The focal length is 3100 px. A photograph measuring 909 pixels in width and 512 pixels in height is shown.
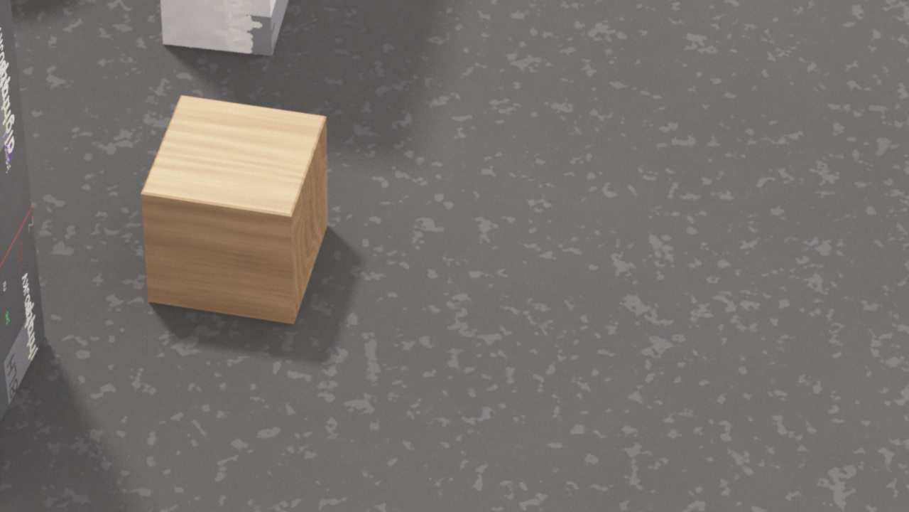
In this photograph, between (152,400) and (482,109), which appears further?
(482,109)

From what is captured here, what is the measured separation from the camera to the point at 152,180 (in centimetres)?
91.2

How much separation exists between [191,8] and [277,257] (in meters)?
0.13

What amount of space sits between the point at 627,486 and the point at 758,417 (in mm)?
49

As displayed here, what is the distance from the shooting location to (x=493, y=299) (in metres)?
0.94

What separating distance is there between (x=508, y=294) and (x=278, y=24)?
0.14 m

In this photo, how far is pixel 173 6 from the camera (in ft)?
3.33

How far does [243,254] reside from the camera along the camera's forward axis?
3.009 ft

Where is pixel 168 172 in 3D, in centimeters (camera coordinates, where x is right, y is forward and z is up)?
(-8.4, 91.5, 2.5)

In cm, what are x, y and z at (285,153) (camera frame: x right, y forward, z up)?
(-5.0, 92.2, 3.1)

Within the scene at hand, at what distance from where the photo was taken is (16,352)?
904mm

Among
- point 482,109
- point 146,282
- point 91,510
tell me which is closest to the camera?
point 91,510

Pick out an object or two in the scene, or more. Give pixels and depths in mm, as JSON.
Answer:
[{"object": "cube", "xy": [236, 209], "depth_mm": 905}]

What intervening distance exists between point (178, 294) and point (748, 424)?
176 millimetres

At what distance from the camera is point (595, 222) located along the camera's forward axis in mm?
969

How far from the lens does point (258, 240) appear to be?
2.992 feet

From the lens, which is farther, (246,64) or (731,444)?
(246,64)

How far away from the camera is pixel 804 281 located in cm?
95.1
